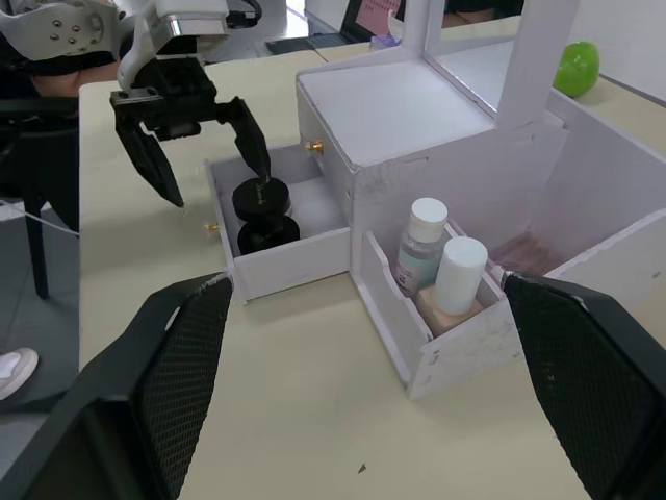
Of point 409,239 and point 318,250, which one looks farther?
point 318,250

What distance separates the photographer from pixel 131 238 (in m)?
0.39

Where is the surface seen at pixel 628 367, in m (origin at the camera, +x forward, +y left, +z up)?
(0.062, -0.045, -0.018)

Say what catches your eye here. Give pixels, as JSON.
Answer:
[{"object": "small gold knob", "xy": [210, 226]}]

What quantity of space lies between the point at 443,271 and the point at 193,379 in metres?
0.19

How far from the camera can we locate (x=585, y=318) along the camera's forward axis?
0.07 m

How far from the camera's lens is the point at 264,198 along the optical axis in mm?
367

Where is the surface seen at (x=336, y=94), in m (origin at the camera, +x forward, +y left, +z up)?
(0.349, -0.003, 0.131)

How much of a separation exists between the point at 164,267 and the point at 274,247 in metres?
0.12

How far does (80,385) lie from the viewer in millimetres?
57

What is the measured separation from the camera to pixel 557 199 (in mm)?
343

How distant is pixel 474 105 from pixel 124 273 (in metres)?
0.33

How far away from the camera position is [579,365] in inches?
2.90

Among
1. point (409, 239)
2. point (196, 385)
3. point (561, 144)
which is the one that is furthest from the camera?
point (561, 144)

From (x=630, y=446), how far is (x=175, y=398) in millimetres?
72

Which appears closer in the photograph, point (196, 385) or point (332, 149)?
point (196, 385)

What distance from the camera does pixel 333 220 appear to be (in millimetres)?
392

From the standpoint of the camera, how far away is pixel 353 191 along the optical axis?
288 mm
